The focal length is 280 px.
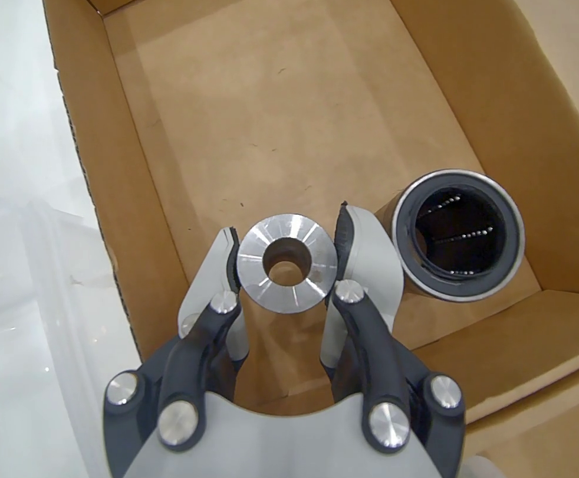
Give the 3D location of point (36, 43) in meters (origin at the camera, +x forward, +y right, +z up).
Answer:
(0.213, -0.209, 0.160)

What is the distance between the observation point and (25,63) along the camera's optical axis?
0.21 meters

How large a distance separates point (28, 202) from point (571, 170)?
331 mm

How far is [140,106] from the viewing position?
194 mm

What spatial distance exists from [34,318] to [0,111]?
6.53 inches

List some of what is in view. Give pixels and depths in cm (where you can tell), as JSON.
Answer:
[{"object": "silver metal ring", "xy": [288, 267]}, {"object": "steel linear bearing", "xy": [457, 236], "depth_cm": 13.3}]

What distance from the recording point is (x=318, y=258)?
110mm

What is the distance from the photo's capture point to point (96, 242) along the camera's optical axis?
12.6 centimetres

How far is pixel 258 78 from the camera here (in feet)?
0.62

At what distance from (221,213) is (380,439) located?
6.04 inches

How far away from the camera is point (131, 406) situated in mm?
67

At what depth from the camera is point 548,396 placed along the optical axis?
0.10 meters

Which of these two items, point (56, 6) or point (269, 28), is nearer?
point (56, 6)

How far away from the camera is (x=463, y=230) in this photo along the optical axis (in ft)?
0.41

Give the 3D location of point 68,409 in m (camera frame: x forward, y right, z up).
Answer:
(0.182, -0.147, -0.113)

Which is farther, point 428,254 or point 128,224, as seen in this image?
point 428,254

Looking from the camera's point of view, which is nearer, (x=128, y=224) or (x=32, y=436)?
(x=128, y=224)

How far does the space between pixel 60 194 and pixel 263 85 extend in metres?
0.16
